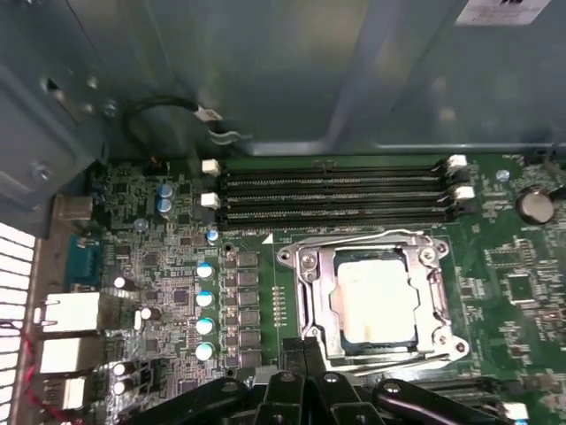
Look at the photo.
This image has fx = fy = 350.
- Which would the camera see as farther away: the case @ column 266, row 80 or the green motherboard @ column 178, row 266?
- the green motherboard
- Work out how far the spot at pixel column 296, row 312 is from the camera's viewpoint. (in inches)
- 8 inches
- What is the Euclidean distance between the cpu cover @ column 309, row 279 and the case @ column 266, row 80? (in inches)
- 4 inches
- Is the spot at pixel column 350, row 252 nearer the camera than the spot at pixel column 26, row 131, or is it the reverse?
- the spot at pixel column 26, row 131
